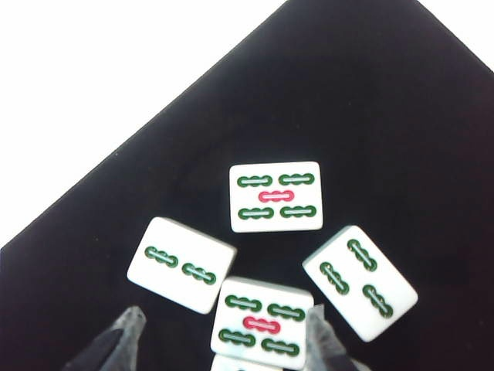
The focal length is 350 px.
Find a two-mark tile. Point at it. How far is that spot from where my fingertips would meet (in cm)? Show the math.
Where the fingertips would meet: pixel (219, 327), depth ≈ 9.5 cm
Two-mark tile: pixel (181, 263), depth ≈ 16.7 cm
Forward = object depth - fingertip depth = 16.7 - 9.5 = 7.2 cm
Right of the fingertips ≈ -2.5 cm
Down from the fingertips ≈ -0.1 cm
Straight-line distance = √(forward² + right² + down²) = √(7.2² + (-2.5)² + (-0.1)²) = 7.6 cm
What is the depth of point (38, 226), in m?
0.196
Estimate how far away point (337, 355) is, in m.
0.081
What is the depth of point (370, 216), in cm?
18.5
